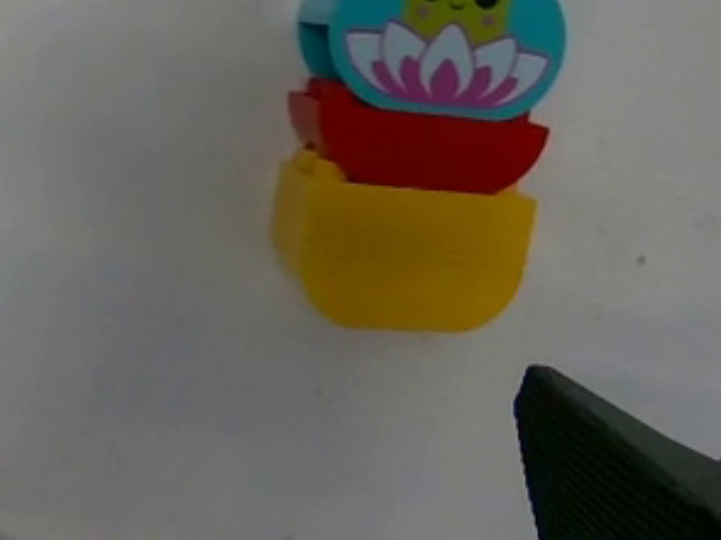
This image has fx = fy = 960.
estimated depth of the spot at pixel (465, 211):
24.9 centimetres.
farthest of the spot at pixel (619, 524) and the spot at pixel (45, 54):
The spot at pixel (45, 54).
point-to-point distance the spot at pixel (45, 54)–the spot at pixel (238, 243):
7.2 centimetres.
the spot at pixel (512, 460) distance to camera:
31.5 centimetres.
